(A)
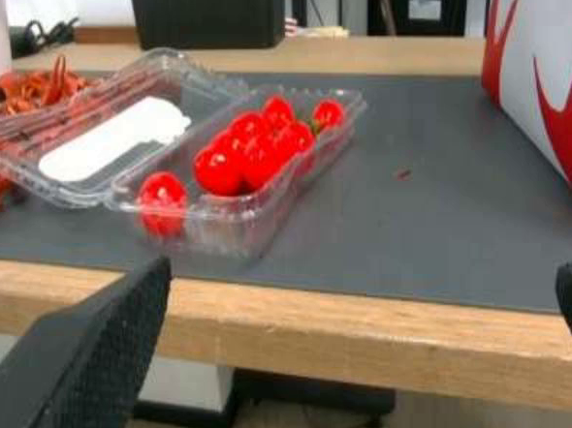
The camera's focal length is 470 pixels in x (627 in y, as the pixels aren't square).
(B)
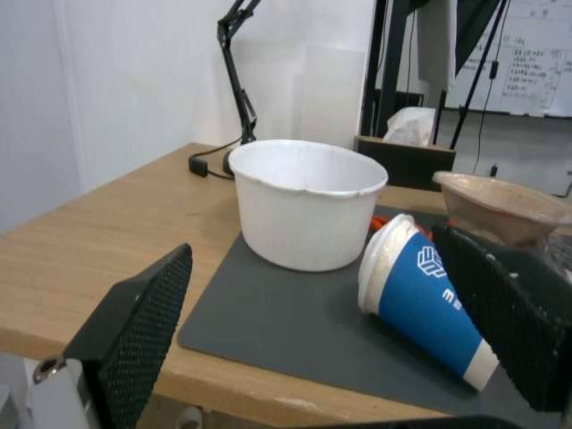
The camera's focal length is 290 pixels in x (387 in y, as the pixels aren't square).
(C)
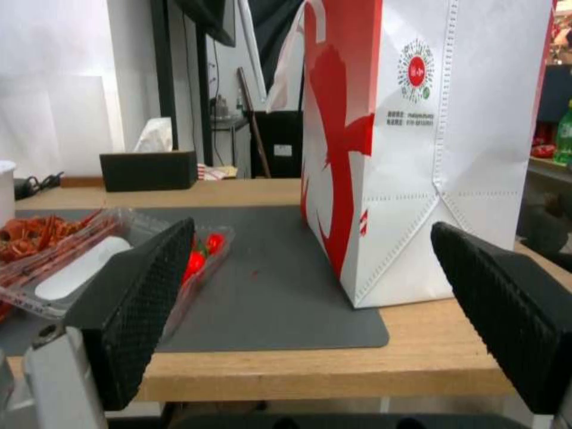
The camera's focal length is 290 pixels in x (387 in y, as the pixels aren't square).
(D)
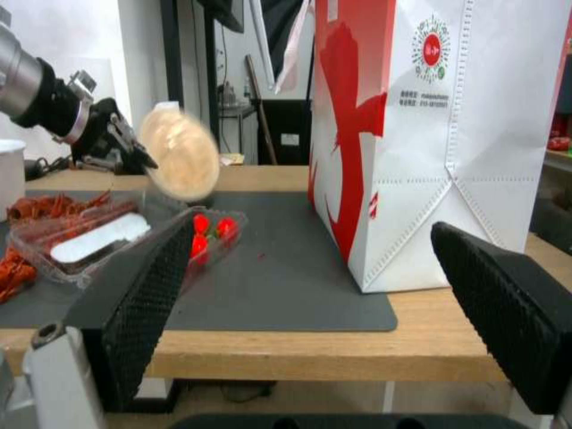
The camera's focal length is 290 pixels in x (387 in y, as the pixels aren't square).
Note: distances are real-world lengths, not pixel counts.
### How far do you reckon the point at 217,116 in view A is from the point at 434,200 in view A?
Around 0.184m.

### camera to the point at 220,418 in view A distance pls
Looks like 1.200m.

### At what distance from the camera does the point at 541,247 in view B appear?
Roughly 0.396m.

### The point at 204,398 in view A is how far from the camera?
The depth is 1.203m.

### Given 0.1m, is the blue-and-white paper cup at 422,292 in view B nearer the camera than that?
no

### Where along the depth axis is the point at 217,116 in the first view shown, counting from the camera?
Around 0.390m.

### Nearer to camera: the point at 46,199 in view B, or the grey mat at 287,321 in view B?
The grey mat at 287,321 in view B, I think.

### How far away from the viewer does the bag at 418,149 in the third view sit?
0.300m from the camera.

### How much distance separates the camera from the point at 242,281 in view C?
Approximately 0.387m.

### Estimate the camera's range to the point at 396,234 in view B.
Roughly 0.274m from the viewpoint.

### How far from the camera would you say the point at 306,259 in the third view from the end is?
Depth: 0.366m.

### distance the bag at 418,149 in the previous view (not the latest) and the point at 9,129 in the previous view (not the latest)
The distance is about 1.116m.

